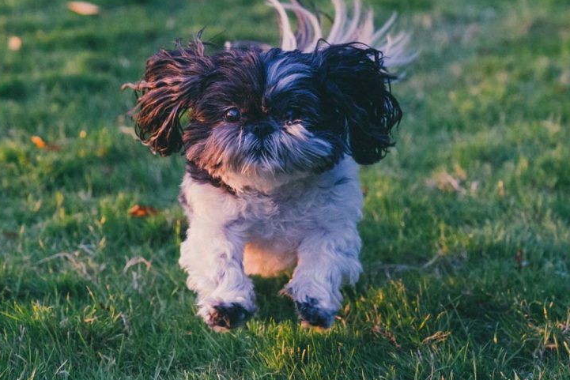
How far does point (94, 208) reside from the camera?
4922 millimetres

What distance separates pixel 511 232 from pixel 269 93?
6.02ft

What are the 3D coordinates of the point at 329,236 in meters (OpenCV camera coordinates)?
(0.19, 0.21, 3.76)

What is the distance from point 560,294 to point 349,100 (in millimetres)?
1338

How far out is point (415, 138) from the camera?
6.12 metres

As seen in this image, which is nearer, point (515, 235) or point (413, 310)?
point (413, 310)

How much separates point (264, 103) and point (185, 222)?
165 cm

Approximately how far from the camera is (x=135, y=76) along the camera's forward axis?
283 inches

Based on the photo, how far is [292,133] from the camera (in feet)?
10.9

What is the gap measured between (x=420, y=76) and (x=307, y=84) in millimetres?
4115

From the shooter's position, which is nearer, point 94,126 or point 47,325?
point 47,325

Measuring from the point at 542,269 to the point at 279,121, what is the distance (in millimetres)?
1625

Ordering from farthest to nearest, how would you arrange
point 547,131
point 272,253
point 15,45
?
1. point 15,45
2. point 547,131
3. point 272,253

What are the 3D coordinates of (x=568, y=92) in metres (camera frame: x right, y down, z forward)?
(2.19, -0.75, 6.64)

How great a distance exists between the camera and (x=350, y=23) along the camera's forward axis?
545 centimetres

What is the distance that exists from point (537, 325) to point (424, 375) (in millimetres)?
659

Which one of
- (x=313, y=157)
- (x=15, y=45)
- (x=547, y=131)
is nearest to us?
(x=313, y=157)

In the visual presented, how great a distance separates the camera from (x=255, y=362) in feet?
11.2

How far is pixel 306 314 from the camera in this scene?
3.39 m

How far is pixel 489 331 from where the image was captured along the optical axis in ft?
12.2

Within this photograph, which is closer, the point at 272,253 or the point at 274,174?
the point at 274,174

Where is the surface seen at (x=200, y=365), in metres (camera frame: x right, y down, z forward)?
(-0.34, 0.72, 3.47)

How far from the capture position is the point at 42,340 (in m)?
3.56
